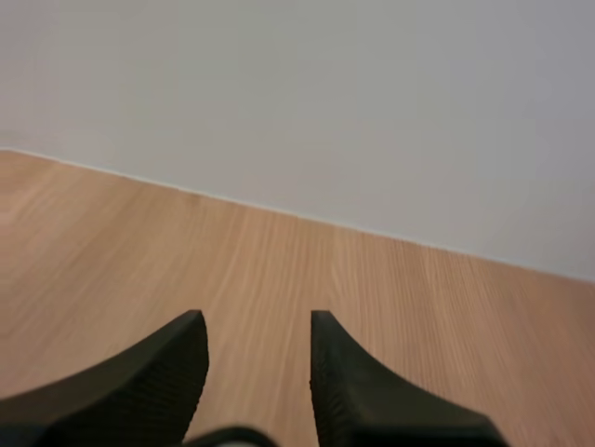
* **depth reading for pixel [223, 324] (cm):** 23.4
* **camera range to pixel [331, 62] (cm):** 25.1
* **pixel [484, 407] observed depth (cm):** 22.1
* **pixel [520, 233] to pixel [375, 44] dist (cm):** 20.9
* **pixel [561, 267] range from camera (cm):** 33.6
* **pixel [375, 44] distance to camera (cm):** 23.9
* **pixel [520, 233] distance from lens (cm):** 31.8
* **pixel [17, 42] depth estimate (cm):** 27.2
